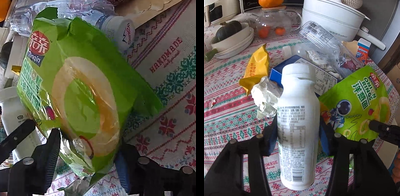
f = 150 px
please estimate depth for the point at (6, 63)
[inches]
16 in.
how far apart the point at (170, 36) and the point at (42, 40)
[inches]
4 in.
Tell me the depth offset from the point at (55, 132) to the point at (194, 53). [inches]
-1 in.
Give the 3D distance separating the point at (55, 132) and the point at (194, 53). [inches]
5 in.
